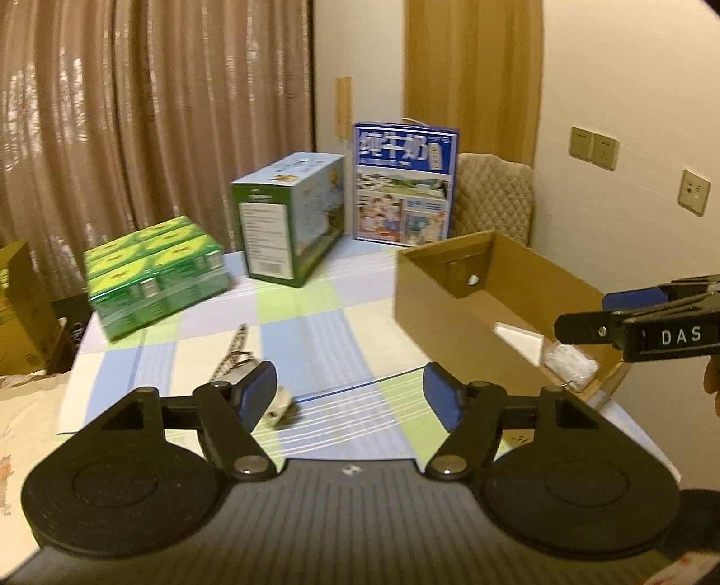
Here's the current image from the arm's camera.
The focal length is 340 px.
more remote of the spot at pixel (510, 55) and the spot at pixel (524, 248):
The spot at pixel (510, 55)
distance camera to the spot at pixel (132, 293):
47.7 cm
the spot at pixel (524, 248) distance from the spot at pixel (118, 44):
159.2 cm
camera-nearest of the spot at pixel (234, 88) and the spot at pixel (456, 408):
The spot at pixel (456, 408)
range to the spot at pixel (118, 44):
81.4 cm
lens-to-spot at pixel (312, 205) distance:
62.5 cm
